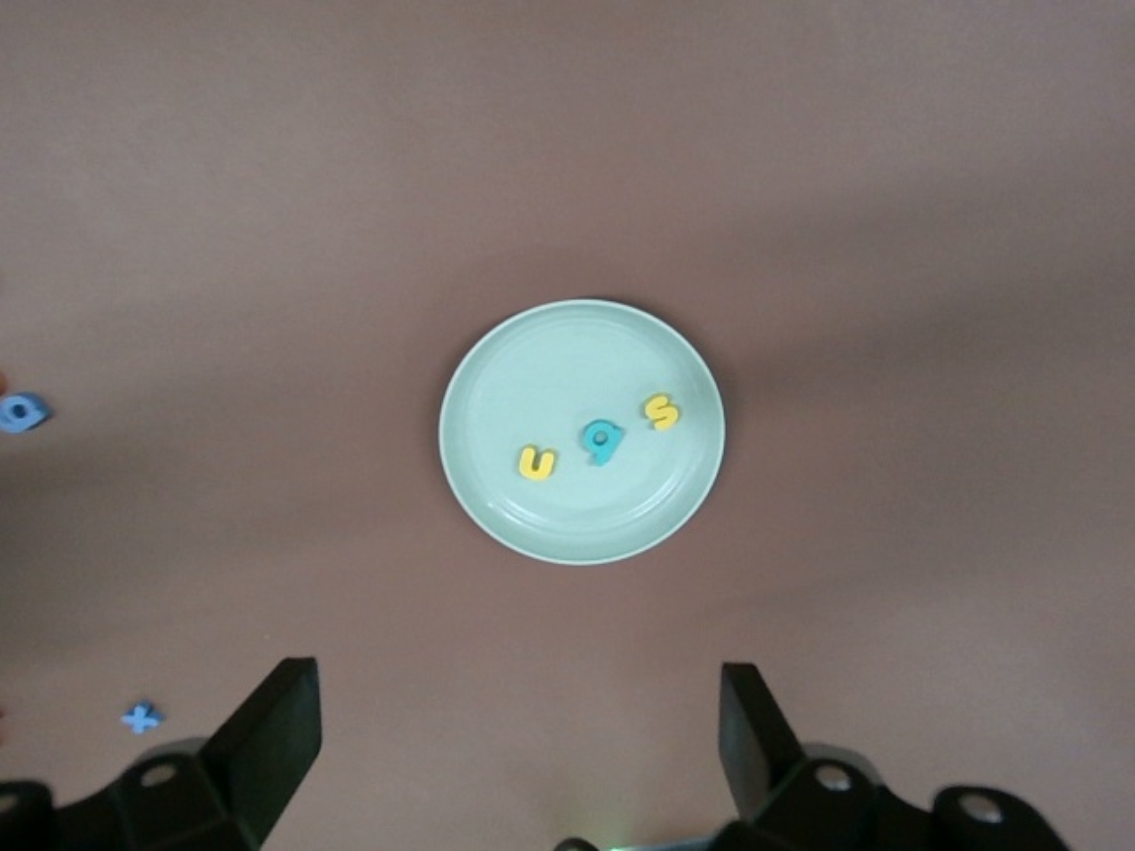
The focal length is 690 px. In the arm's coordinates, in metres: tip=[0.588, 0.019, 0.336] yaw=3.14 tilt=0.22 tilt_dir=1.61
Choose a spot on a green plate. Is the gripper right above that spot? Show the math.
Green plate: at (564, 364)
Going straight down, the gripper lands at: (546, 358)
Gap right in the picture ~ 0.012 m
Gap up in the picture ~ -0.005 m
Picture right, in the arm's axes = (cos(yaw), sin(yaw)) = (cos(3.14), sin(3.14)) = (-1.000, 0.002)
Picture up, in the arm's axes = (-sin(yaw), cos(yaw)) = (-0.002, -1.000)
Move = gap right * picture right + gap up * picture up = 0.012 * (-1.000, 0.002) + (-0.005) * (-0.002, -1.000) = (-0.012, 0.005) m
Goal = tip + move = (0.588, 0.019) + (-0.012, 0.005) = (0.576, 0.024) m
Distance to move = sqrt((-0.012)**2 + 0.005**2) = 0.013 m
Lined up (within 0.02 m)? 0.013 < 0.02, so yes
